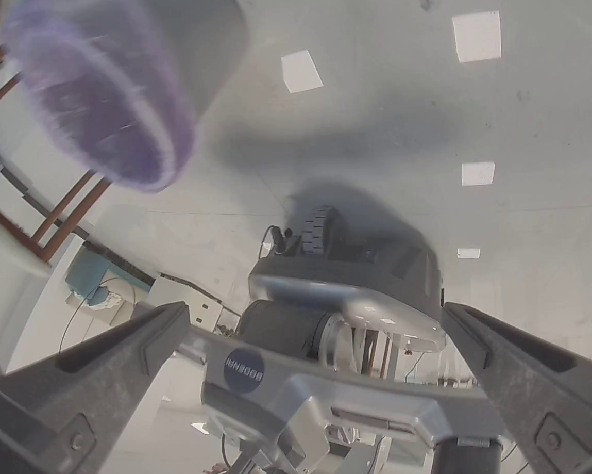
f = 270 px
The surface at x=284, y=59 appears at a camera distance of 35.8 centimetres.
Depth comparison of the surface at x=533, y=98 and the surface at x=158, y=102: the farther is the surface at x=533, y=98.
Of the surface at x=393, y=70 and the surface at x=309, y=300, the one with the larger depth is the surface at x=309, y=300.
